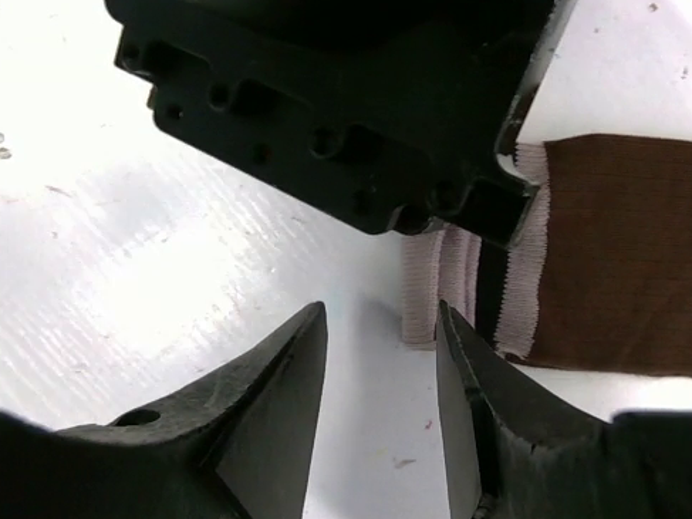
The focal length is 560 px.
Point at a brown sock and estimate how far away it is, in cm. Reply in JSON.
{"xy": [679, 259], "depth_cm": 19.0}
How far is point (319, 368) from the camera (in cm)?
14.0
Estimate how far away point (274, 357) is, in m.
0.10
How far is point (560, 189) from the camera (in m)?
0.19
